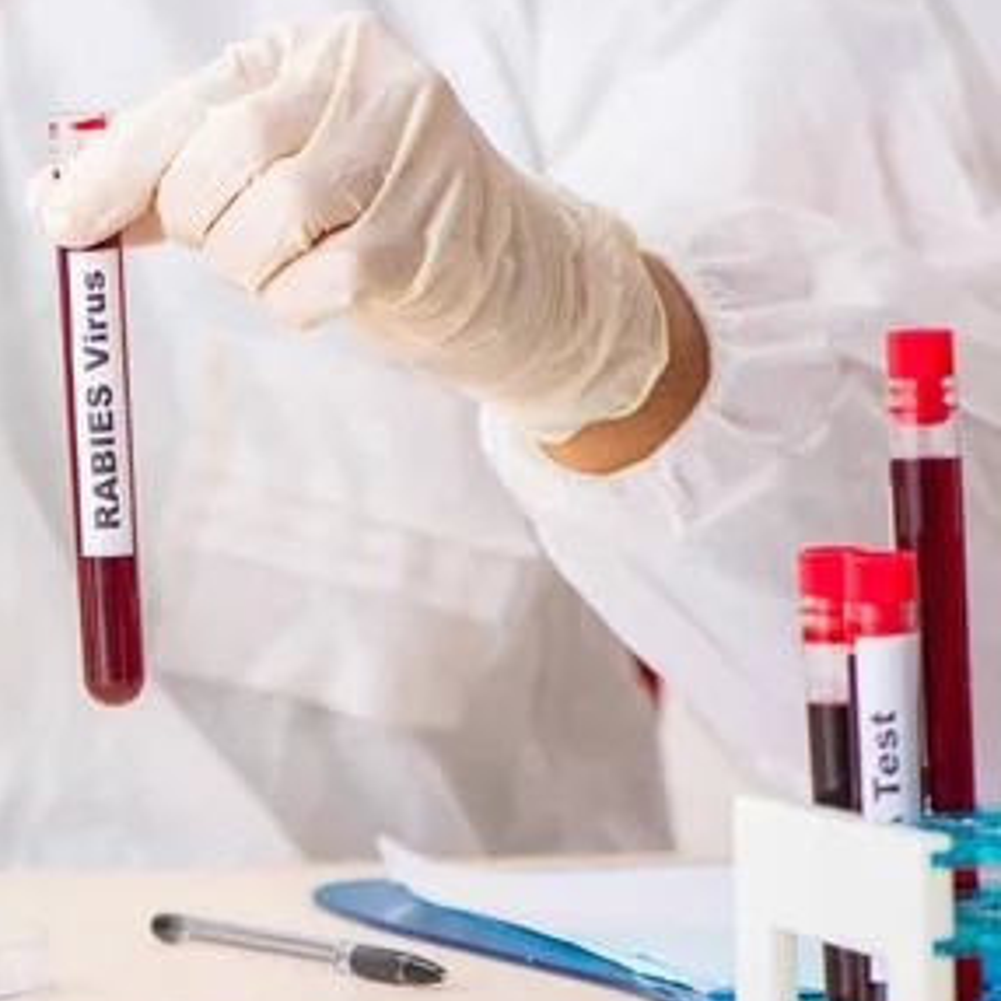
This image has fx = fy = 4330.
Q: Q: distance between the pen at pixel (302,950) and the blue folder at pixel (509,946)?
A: It's about 0.2 feet.
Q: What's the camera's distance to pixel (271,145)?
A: That's 4.0 feet.
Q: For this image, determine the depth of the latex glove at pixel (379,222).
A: Around 4.1 feet.
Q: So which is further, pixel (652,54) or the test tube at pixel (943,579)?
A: The more distant is pixel (652,54).
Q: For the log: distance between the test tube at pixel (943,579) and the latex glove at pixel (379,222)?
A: Looks like 0.7 feet.
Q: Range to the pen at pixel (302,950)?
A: Depth: 4.0 feet.
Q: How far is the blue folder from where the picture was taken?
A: That's 4.1 feet.
